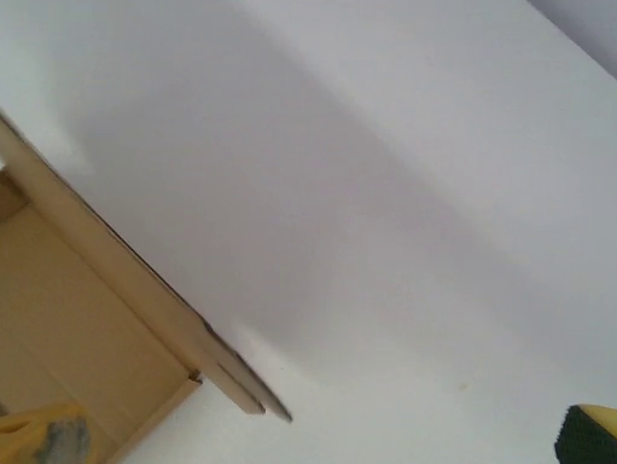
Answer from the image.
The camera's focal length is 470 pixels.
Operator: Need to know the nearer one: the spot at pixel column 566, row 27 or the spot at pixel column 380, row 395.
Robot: The spot at pixel column 380, row 395.
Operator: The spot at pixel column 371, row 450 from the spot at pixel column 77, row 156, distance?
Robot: 0.251 m.
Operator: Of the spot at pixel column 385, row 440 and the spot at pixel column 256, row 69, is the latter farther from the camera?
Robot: Yes.
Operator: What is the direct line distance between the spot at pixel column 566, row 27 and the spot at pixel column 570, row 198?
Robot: 0.147 m.
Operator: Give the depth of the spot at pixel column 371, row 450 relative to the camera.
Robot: 0.267 m.
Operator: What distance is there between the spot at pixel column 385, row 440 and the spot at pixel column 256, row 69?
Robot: 0.254 m.
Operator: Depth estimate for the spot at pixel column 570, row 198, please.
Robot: 0.330 m.
